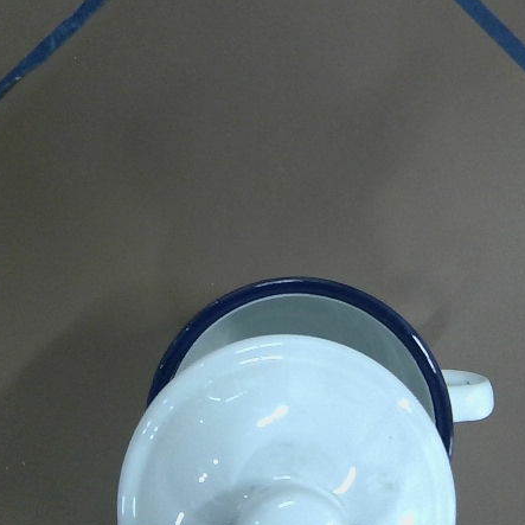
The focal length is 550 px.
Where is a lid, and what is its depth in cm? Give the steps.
Position in the image: (298, 418)
Edges: (130, 442), (441, 442)
Span in the image = 441 - 130 = 311 px
Actual span ≈ 9.2 cm
Depth = focal length * actual span / span in the image = 550 * 9.2 / 311 = 16.3 cm
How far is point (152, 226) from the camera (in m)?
0.303
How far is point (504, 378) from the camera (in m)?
0.292
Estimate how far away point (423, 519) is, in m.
0.158
